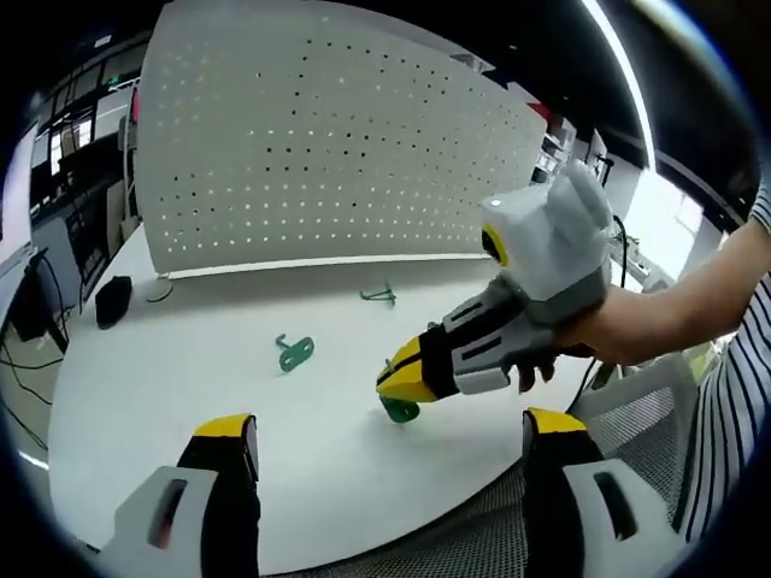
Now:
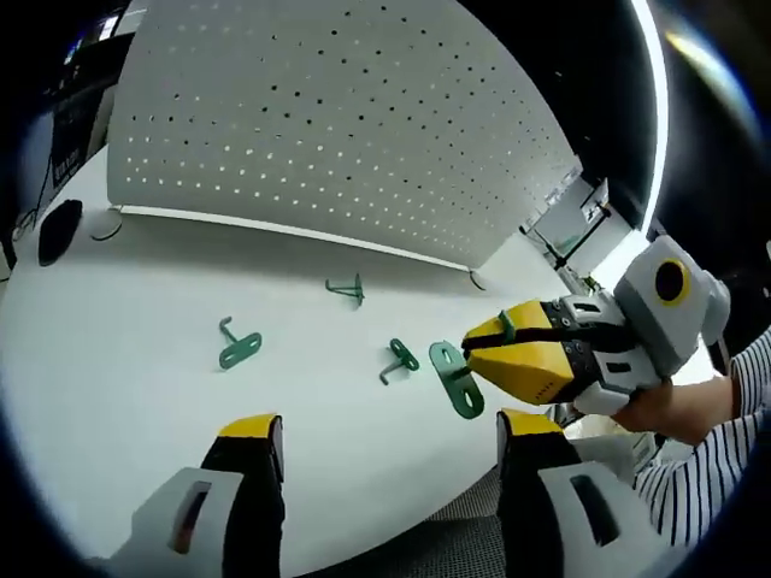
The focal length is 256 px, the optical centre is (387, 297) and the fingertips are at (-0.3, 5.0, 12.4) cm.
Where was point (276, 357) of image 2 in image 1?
[328, 355]
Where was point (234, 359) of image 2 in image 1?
[293, 362]
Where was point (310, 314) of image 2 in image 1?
[351, 320]
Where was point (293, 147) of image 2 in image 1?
[300, 192]
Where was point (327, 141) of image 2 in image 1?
[326, 180]
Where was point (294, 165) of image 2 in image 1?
[306, 206]
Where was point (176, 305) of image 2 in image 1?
[235, 334]
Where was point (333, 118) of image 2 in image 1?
[324, 161]
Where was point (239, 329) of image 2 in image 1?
[292, 341]
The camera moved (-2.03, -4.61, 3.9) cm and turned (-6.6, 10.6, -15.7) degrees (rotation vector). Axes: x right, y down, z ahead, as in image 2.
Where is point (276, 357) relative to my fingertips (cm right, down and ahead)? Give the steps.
Same point in image 1: (328, 355)
Lens distortion: small
Corrected for the turn = (328, 355) rotated by (6.6, -10.6, 15.7) degrees = (267, 302)
Shift in y = 302 - 357 = -55 px
Pixels from centre = 302 - 297 = 5 px
Depth = (focal length * move down - pixels from centre * move ahead) / shift = (256 * (-4.61) - 5 * 3.9) / (-55) = (-1180.16 - 19.5) / (-55) = -1199.66 / (-55) = 21.8 cm
Right of the camera ~ -10.4 cm
Down from the camera ~ 5.6 cm
From the fingertips = (right, down, depth) - fingertips = (-10.4, 5.6, 21.8) - (-0.3, 5.0, 12.4) = (-10.1, 0.6, 9.4) cm
Between the fingers? no
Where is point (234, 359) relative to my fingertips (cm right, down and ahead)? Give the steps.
Same point in image 1: (293, 362)
Lens distortion: too large to triangulate
Depth by eye ~ 17.8 cm
Right of the camera ~ -12.6 cm
Down from the camera ~ 5.1 cm
From the fingertips = (right, down, depth) - fingertips = (-12.6, 5.1, 17.8) - (-0.3, 5.0, 12.4) = (-12.3, 0.1, 5.4) cm
Between the fingers? no
